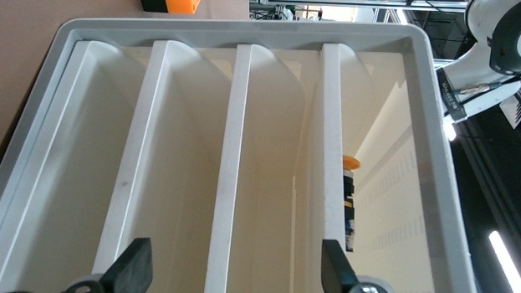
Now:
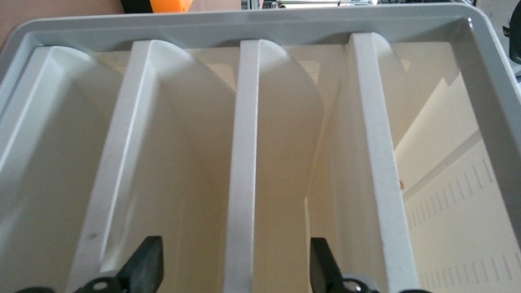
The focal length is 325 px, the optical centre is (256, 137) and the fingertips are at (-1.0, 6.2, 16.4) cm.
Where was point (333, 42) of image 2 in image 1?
[310, 48]
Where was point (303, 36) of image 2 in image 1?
[286, 43]
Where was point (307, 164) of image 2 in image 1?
[293, 145]
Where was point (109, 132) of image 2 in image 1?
[135, 112]
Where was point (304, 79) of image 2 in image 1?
[288, 76]
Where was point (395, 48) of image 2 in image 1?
[360, 56]
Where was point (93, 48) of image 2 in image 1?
[121, 43]
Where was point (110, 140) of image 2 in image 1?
[136, 117]
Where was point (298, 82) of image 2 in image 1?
[283, 78]
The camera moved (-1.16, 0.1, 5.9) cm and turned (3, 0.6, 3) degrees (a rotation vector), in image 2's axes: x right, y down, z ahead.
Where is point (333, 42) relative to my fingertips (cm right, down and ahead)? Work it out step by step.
Same point in image 1: (310, 48)
Lens distortion: small
Without the rotation = (310, 48) rotated by (-3, -0.6, -3) degrees = (302, 64)
Parallax in x = 302 - 333 = -31 px
Pixels from centre = 302 - 256 = 46 px
Depth = (focal length * move right - pixels from centre * move ahead) / parallax = (325 * (-1.16) - 46 * 5.9) / (-31) = (-377 - 271.4) / (-31) = -648.4 / (-31) = 20.9 cm
Right of the camera = (x - centre x) * depth / focal length = (333 - 256) * 20.9 / 325 = 5.0 cm
Down from the camera = (y - centre y) * depth / focal length = (42 - 137) * 20.9 / 325 = -6.1 cm
Offset = (right, down, depth) - fingertips = (5.0, -6.1, 20.9) - (-1.0, 6.2, 16.4) = (6.0, -12.3, 4.5) cm
Would the fingertips close on that exact spot? no
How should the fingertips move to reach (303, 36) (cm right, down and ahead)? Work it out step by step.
Same point in image 1: (286, 43)
Lens distortion: small
Without the rotation = (286, 43) rotated by (-3, -0.6, -3) degrees = (278, 60)
Parallax in x = 278 - 303 = -25 px
Pixels from centre = 278 - 256 = 22 px
Depth = (focal length * move right - pixels from centre * move ahead) / parallax = (325 * (-1.16) - 22 * 5.9) / (-25) = (-377 - 129.8) / (-25) = -506.8 / (-25) = 20.3 cm
Right of the camera = (x - centre x) * depth / focal length = (303 - 256) * 20.3 / 325 = 2.9 cm
Down from the camera = (y - centre y) * depth / focal length = (36 - 137) * 20.3 / 325 = -6.3 cm
Offset = (right, down, depth) - fingertips = (2.9, -6.3, 20.3) - (-1.0, 6.2, 16.4) = (3.9, -12.5, 3.9) cm
Would the fingertips close on that exact spot? no
